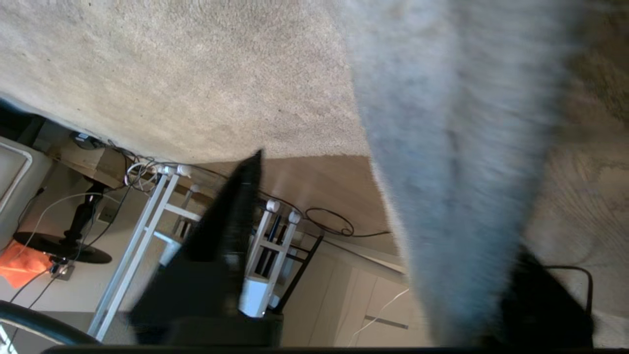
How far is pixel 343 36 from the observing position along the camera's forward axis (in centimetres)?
21.5

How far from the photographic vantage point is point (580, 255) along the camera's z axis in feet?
1.597

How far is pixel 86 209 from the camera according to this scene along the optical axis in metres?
1.700

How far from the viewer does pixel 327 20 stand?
0.208m

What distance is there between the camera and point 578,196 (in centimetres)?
32.6
